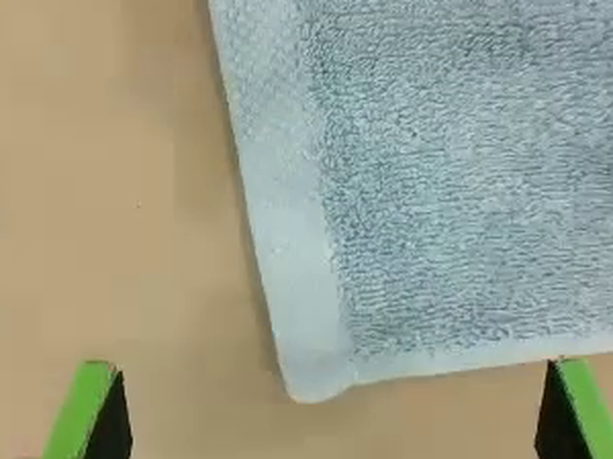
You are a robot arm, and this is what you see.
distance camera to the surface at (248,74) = 160 mm.
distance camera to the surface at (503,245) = 176 mm.
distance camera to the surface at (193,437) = 203 mm.
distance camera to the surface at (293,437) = 202 mm.
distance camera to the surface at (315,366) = 190 mm.
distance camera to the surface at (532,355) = 189 mm.
